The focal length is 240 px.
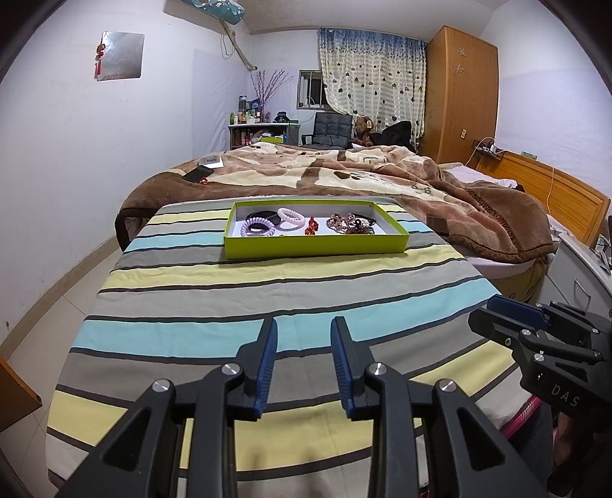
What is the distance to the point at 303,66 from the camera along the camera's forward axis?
2.11m

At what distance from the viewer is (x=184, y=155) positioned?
1.74 metres

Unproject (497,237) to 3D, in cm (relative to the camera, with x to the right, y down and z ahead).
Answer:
(67.0, -8.9, 60.3)

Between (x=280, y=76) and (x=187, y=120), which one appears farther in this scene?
(x=280, y=76)

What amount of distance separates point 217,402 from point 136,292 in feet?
0.85

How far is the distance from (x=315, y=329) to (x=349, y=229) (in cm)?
22.0

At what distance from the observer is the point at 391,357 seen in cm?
19.4

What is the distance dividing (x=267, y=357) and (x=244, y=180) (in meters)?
0.90

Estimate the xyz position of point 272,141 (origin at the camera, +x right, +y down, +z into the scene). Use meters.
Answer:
(-0.327, -1.315, 2.288)

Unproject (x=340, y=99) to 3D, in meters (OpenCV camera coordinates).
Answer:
(0.437, -1.872, 2.199)

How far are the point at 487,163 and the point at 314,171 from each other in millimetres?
1580

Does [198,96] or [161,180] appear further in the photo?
[198,96]

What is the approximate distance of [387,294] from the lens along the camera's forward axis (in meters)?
0.27

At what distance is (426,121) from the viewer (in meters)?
1.92

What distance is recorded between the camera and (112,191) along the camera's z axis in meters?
1.11

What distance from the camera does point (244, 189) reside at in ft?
2.49

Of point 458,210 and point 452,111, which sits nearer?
point 458,210

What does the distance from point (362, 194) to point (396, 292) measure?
639mm

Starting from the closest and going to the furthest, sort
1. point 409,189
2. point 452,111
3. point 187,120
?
point 409,189 < point 452,111 < point 187,120

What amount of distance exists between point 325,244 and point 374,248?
0.08 meters

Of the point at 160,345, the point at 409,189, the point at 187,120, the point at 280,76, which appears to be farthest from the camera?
the point at 280,76

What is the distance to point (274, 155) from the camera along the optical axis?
3.972 feet

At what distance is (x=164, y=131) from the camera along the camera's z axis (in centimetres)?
141.2
